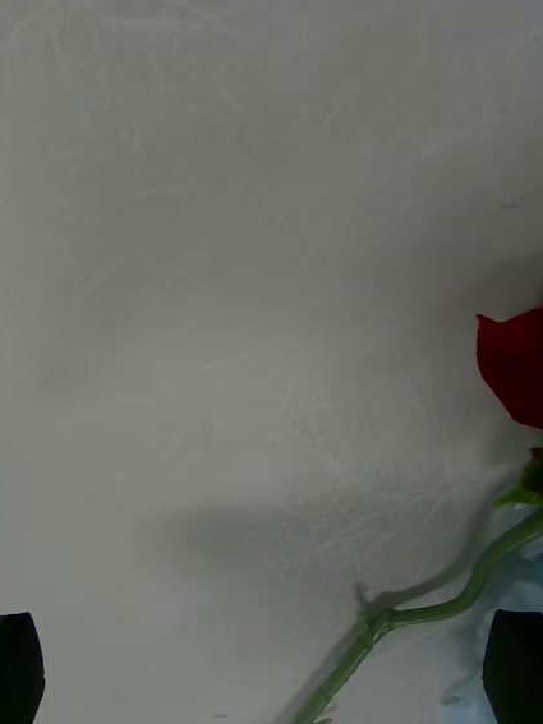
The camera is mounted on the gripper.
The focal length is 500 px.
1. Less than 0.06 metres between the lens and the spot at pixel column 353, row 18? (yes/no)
no
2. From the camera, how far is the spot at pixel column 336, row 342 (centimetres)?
12.2 centimetres
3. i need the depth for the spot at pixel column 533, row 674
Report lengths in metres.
0.081 metres
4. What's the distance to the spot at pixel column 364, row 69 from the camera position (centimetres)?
9.9 centimetres
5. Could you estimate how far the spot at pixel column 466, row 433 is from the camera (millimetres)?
129 millimetres
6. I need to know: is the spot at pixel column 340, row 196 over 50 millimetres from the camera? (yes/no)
yes
